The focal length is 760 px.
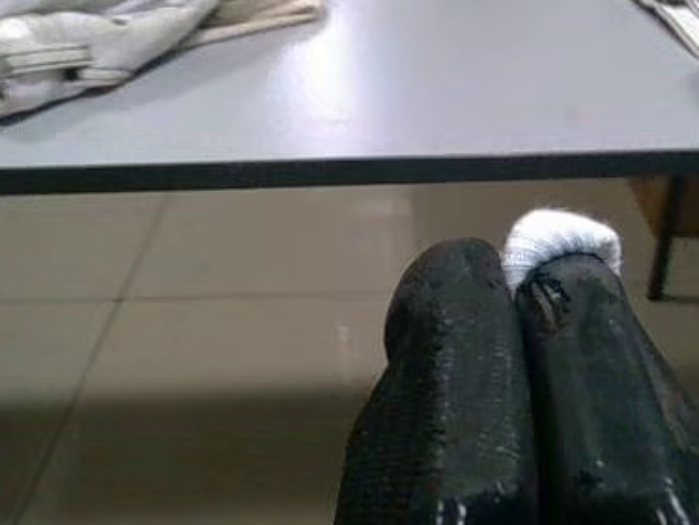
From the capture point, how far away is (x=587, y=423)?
6.1 cm

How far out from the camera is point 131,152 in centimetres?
40.1

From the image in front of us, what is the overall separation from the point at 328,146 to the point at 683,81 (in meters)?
0.230

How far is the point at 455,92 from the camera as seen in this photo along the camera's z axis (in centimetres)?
44.7

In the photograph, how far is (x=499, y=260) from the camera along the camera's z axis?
88mm

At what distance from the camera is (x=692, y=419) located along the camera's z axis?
0.205 ft

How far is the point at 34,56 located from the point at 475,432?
0.423 metres

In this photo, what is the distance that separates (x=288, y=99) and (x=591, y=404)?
403 mm

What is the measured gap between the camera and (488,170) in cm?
39.2

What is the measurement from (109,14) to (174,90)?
0.195ft

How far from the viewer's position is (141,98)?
17.90 inches

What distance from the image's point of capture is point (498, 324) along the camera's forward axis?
0.073m

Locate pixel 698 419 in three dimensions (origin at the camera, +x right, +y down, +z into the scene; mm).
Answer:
(30, 14, 63)

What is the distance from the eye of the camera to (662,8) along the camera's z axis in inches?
21.22

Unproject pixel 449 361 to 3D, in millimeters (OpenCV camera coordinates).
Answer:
(9, 9, 68)

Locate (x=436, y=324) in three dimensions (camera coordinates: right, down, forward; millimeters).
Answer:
(8, 6, 74)
